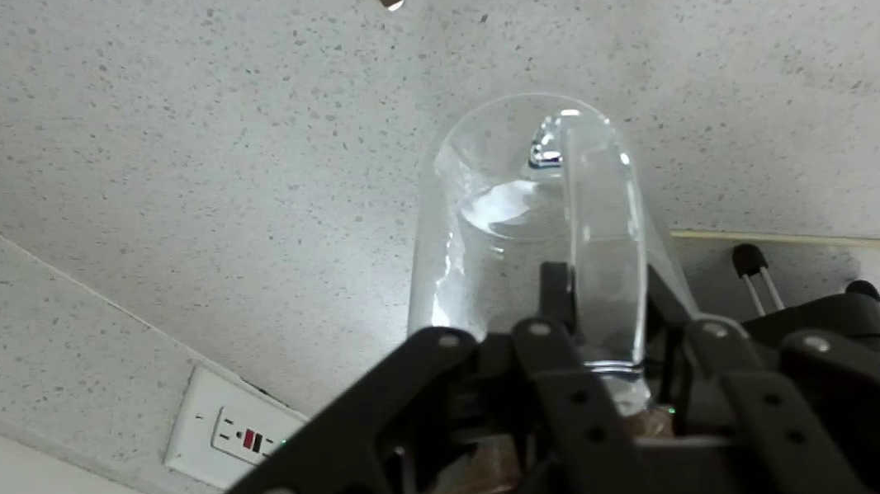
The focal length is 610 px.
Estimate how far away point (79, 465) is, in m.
0.38
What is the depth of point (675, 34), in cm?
31.5
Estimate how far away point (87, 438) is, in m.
0.38
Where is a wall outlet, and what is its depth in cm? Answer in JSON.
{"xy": [226, 408], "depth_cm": 47.8}
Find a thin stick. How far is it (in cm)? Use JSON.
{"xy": [759, 237], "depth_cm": 41.5}
